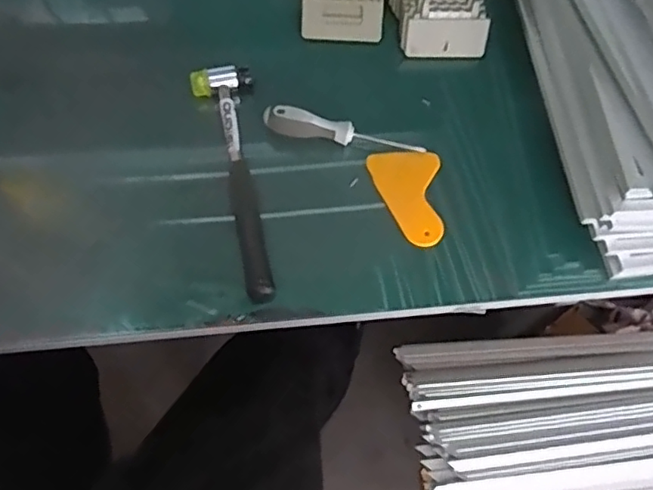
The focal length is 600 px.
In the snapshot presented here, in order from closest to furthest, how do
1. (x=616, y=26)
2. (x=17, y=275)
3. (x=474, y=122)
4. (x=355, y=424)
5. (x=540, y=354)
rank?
(x=616, y=26) → (x=540, y=354) → (x=474, y=122) → (x=17, y=275) → (x=355, y=424)

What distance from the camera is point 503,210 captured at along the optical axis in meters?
0.703

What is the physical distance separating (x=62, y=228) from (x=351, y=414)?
0.634 metres

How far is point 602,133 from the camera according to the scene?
495mm

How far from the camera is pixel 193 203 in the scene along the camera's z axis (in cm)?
113.6

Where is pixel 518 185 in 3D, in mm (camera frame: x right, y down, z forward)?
(217, -67, 674)

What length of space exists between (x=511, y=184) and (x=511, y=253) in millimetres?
80

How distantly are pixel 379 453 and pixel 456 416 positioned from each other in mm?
539

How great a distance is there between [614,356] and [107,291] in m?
0.828

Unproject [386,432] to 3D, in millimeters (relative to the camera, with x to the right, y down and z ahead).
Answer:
(115, 358, 1131)

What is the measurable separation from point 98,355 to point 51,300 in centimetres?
14.2

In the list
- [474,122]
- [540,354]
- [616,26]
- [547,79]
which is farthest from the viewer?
[474,122]

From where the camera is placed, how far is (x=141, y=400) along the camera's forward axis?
3.842ft

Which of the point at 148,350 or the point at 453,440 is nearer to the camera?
the point at 453,440

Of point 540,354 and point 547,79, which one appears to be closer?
point 547,79

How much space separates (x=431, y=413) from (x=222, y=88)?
40.4 cm

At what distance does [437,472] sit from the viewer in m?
0.635

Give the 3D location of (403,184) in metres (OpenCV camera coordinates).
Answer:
(0.073, -0.057, 0.568)

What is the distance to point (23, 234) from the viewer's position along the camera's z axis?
3.411 feet

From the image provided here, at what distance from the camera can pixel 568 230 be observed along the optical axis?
1.945 feet

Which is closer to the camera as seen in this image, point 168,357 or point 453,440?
point 453,440

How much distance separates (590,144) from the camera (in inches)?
20.31

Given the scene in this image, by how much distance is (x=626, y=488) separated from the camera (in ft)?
2.114
